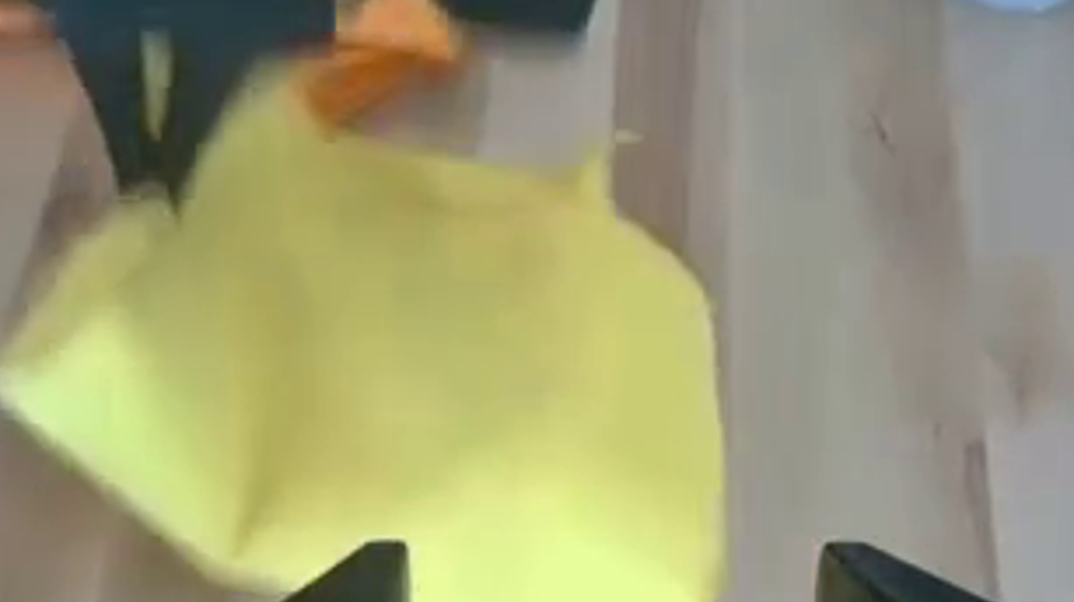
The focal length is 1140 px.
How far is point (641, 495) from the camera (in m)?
0.324
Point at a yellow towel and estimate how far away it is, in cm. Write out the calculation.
Pixel: (358, 351)
Endpoints: (54, 287), (719, 441)
Size in pixels = sqrt((719 - 54)^2 + (441 - 287)^2) = 683 px
Physical size ≈ 19.1 cm
Distance = focal length * physical size / size in pixels = 1140 * 19.1 / 683 = 31.9 cm
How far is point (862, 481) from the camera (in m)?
0.356
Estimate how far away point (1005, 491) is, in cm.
36.3
